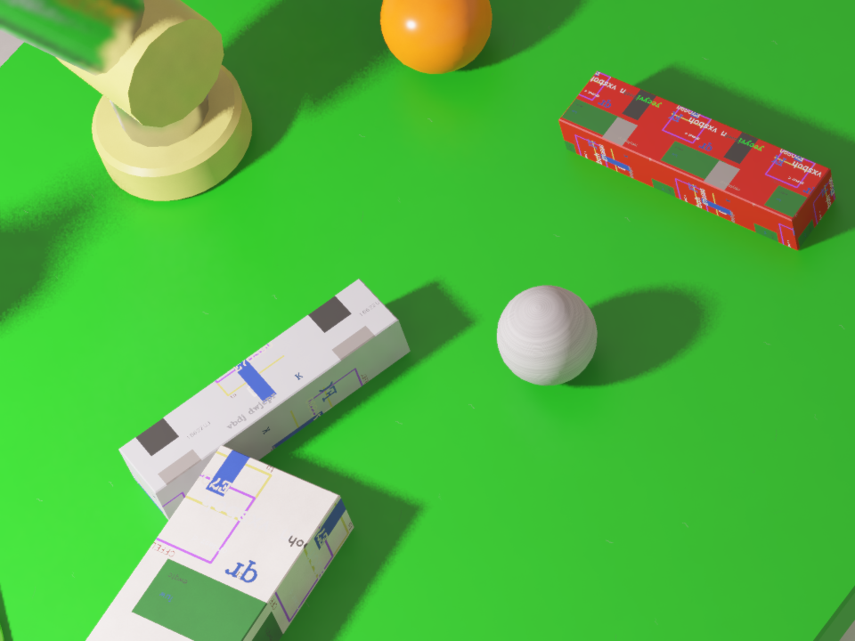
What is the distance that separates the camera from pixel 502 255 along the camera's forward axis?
6.827ft

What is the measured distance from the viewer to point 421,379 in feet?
6.687

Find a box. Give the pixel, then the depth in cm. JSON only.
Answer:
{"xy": [698, 159], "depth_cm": 204.9}

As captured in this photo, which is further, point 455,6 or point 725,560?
point 455,6

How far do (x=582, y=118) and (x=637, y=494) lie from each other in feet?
0.899

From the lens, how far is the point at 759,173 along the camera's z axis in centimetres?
203.3

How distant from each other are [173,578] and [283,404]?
0.137 metres

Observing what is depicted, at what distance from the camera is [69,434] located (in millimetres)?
2072

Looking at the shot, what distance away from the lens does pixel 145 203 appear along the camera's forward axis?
216.9cm

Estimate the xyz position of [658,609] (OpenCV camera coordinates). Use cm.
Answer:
(13.8, 17.2, 190.7)

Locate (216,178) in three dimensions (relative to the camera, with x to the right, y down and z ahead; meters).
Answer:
(-0.142, -0.096, 2.157)

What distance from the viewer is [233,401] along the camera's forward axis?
2013 millimetres

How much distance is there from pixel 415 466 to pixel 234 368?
5.21 inches

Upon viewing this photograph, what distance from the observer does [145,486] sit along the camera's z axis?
201.0cm

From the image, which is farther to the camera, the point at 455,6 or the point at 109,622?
the point at 455,6

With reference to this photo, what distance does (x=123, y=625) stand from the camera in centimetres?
193.3

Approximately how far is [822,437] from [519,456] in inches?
7.40
